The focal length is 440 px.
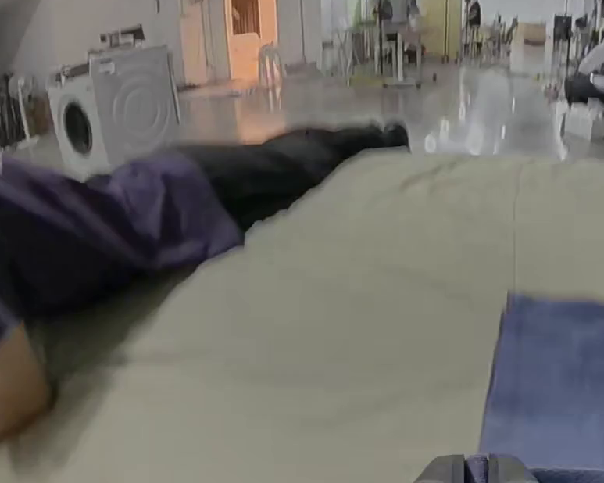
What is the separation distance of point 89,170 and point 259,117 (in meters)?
2.28

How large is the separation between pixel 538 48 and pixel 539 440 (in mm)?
6810

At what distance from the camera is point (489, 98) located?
4130 mm

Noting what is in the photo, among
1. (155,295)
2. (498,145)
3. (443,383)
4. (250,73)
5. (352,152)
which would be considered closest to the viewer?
(443,383)

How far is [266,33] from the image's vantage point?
277.37 inches

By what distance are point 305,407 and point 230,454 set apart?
8.0 cm

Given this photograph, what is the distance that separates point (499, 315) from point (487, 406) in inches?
5.30

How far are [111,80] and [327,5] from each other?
16.771 feet

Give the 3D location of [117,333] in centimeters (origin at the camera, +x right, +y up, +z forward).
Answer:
(-24.4, -10.9, 55.4)

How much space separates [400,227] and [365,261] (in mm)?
112

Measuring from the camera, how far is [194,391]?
436mm

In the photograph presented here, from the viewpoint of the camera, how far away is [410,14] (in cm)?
571.9

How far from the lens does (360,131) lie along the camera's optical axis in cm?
114.4

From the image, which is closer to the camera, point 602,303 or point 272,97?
point 602,303

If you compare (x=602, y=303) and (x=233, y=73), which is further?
(x=233, y=73)

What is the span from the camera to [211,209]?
711 millimetres

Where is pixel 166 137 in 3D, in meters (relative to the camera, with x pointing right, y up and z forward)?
(-0.857, 0.620, 2.694)

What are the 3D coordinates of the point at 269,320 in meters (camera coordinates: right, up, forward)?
(-0.040, -0.089, 0.520)

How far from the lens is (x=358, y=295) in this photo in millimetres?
529

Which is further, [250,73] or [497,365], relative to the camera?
[250,73]

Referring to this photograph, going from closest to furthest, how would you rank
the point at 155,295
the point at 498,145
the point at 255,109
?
the point at 155,295, the point at 498,145, the point at 255,109

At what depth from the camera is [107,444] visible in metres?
0.39

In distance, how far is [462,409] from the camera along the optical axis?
13.49 inches
